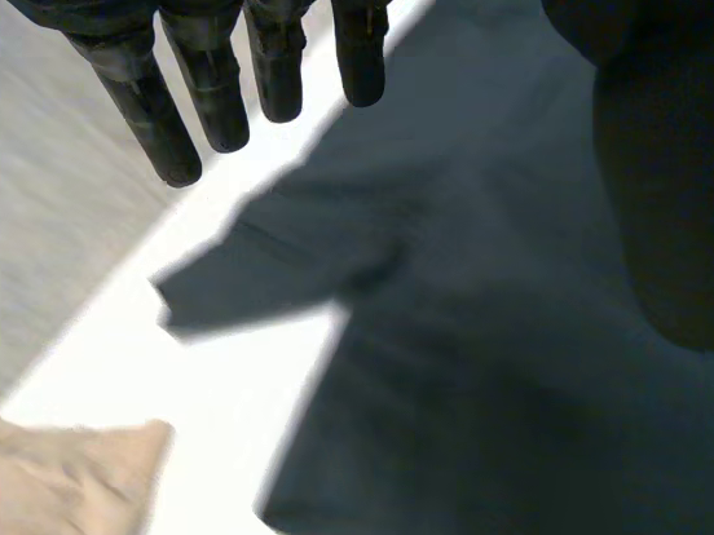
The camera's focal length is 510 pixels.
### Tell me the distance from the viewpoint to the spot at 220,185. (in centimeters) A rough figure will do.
69 cm

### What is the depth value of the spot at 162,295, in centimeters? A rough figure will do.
54 cm

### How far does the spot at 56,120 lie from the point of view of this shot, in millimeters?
670 mm

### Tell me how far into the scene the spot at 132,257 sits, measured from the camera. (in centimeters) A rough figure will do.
73 cm

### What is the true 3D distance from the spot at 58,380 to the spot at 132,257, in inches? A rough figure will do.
8 in

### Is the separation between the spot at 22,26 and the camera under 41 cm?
no

